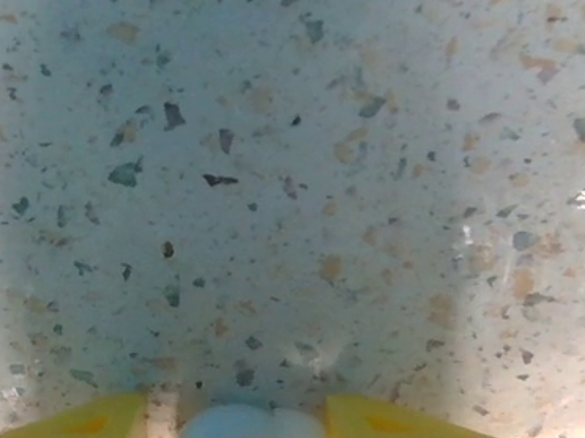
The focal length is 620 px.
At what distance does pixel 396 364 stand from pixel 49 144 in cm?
5.7

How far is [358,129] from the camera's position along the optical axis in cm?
7.7

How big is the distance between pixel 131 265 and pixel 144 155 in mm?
16

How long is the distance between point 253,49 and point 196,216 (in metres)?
0.023

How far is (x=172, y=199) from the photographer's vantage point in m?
0.079

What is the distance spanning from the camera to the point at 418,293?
8.7cm

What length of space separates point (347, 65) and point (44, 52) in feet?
0.118

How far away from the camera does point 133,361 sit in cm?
8.8

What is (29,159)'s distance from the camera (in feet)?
0.246

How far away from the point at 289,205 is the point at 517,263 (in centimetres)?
3.2

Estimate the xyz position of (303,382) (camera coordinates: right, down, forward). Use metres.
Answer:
(0.001, 0.024, 0.091)

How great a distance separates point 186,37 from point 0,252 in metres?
0.039

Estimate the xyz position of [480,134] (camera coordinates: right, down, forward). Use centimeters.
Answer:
(2.3, -1.0, 7.8)

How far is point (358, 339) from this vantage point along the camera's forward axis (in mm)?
89

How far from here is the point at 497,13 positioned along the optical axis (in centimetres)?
7.3

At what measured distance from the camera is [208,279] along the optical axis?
0.084m

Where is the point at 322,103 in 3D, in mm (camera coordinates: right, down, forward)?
(4, -14, 75)

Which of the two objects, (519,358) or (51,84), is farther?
(519,358)

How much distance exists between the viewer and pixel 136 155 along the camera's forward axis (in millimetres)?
76
